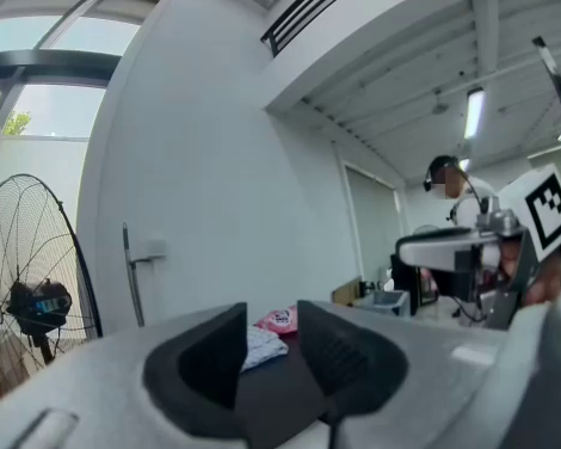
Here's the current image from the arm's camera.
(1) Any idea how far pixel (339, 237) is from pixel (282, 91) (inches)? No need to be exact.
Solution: 55 in
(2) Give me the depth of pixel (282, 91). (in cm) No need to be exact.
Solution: 117 cm
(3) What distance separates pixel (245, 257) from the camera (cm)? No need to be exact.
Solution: 102 cm
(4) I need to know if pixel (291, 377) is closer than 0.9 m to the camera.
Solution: yes
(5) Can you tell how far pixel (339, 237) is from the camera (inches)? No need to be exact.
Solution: 69 in
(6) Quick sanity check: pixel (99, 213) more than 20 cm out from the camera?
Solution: yes
